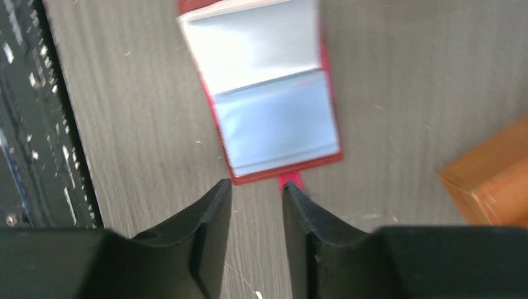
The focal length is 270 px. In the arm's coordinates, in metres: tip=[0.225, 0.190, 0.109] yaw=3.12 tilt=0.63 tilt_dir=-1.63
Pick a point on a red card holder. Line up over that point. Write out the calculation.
Red card holder: pixel (276, 172)
Spot straight below the gripper: (254, 149)
Offset right in the image ≈ 0.019 m
Offset up in the image ≈ -0.022 m
Image right, in the arm's axes = (cos(yaw), sin(yaw)) = (cos(3.12), sin(3.12)) = (-1.000, 0.022)
Image up, in the arm's axes = (-sin(yaw), cos(yaw)) = (-0.022, -1.000)
Move = offset right * image right + offset up * image up = 0.019 * (-1.000, 0.022) + (-0.022) * (-0.022, -1.000) = (-0.019, 0.022) m
New position = tip + move = (0.225, 0.190) + (-0.019, 0.022) = (0.206, 0.212) m
Length of the move = sqrt((-0.019)^2 + 0.022^2) = 0.029 m
Lined up before the move (within 0.02 m)? 0.029 >= 0.02, so no
